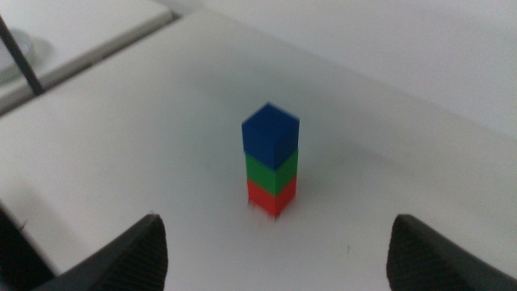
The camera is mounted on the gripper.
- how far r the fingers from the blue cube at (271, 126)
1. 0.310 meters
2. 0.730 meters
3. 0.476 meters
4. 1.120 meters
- 1
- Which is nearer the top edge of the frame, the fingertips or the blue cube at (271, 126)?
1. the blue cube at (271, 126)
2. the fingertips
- 1
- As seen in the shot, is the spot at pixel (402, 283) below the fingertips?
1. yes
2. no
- 1
